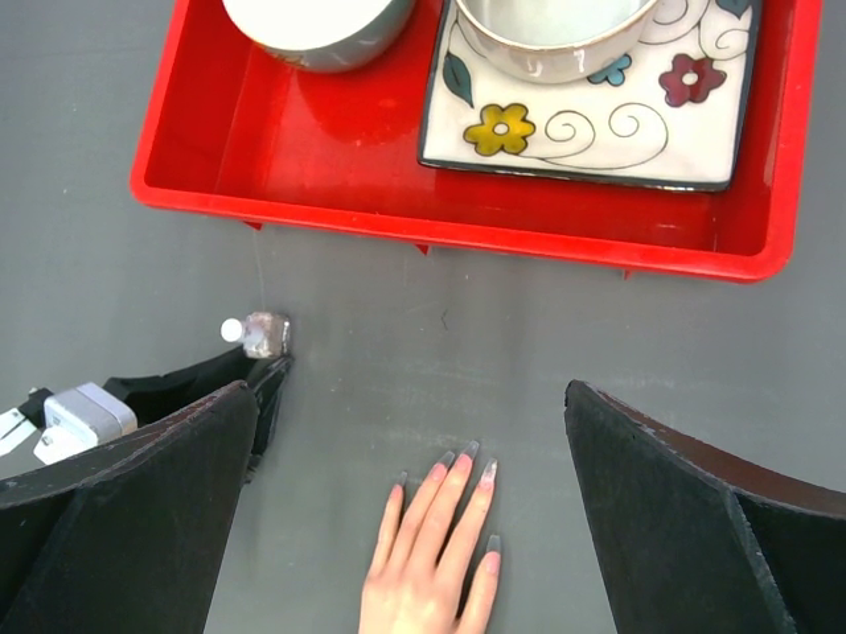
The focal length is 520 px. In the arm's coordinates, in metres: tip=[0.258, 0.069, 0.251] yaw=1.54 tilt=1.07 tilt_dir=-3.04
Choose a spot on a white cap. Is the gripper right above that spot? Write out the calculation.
White cap: pixel (233, 329)
Where the gripper would land: (491, 407)
Offset right in the image ≈ -0.189 m
Offset up in the image ≈ 0.057 m
Image right, in the arm's axes = (cos(yaw), sin(yaw)) = (cos(1.54), sin(1.54)) = (0.031, 1.000)
Image up, in the arm's axes = (-sin(yaw), cos(yaw)) = (-1.000, 0.031)
Move = offset right · image right + offset up · image up = -0.189 · (0.031, 1.000) + 0.057 · (-1.000, 0.031) = (-0.063, -0.187) m
New position = tip + move = (0.258, 0.069) + (-0.063, -0.187) = (0.195, -0.118) m
Distance to move = √((-0.063)² + (-0.187)²) = 0.197 m
Lined up (within 0.02 m)? 0.197 ≥ 0.02, so no
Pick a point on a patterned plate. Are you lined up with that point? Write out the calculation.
Patterned plate: pixel (656, 119)
Where the gripper would land: (491, 407)
Offset right in the image ≈ 0.119 m
Offset up in the image ≈ 0.192 m
Image right, in the arm's axes = (cos(yaw), sin(yaw)) = (cos(1.54), sin(1.54)) = (0.031, 1.000)
Image up, in the arm's axes = (-sin(yaw), cos(yaw)) = (-1.000, 0.031)
Move = offset right · image right + offset up · image up = 0.119 · (0.031, 1.000) + 0.192 · (-1.000, 0.031) = (-0.188, 0.125) m
New position = tip + move = (0.258, 0.069) + (-0.188, 0.125) = (0.070, 0.194) m
Distance to move = √((-0.188)² + 0.125²) = 0.226 m
Lined up (within 0.02 m)? 0.226 ≥ 0.02, so no
